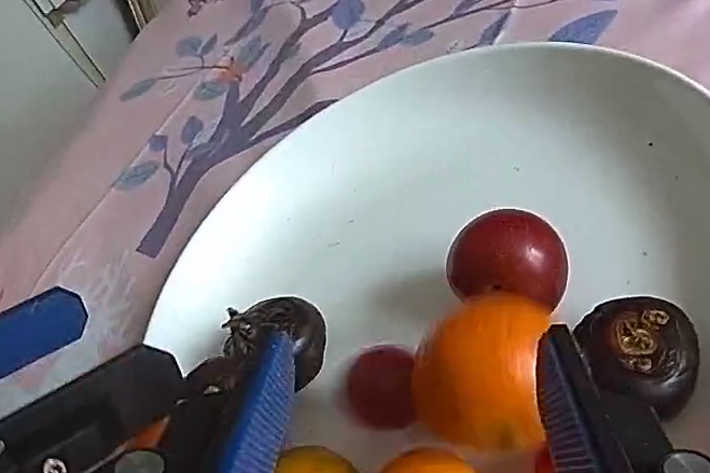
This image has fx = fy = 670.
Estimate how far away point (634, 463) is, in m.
0.079
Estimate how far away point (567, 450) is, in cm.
9.5
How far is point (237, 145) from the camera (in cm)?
41.8
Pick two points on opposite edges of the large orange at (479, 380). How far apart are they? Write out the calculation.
Real size: about 4.5 cm
Endpoints: (476, 447), (484, 294)
Size in pixels = sqrt((484 - 476)^2 + (447 - 294)^2) = 153 px
